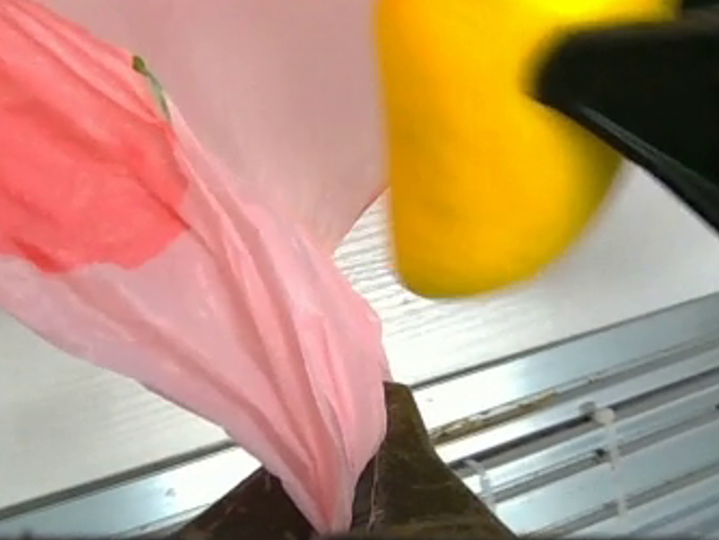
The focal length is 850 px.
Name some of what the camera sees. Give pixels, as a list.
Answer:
- bag (303, 428)

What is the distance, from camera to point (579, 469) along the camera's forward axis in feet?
1.311

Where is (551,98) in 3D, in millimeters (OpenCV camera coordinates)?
(38, -34, 168)

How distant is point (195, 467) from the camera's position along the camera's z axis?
340 mm

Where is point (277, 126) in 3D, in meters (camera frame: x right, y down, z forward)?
(-0.031, -0.054, 0.327)

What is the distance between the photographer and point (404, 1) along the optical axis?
175 millimetres

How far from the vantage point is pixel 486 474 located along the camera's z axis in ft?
1.260

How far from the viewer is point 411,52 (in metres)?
0.177

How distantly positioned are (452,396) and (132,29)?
19.7cm

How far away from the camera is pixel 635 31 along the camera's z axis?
156mm

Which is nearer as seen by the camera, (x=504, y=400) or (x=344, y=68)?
(x=344, y=68)

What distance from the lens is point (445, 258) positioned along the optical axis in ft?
0.663

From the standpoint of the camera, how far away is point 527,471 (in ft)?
1.282

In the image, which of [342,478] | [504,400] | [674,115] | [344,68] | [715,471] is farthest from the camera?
[715,471]

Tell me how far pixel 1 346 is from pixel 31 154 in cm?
11.8

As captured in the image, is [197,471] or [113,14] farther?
[197,471]

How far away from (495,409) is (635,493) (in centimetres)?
9.6

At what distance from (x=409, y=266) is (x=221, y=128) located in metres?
0.136
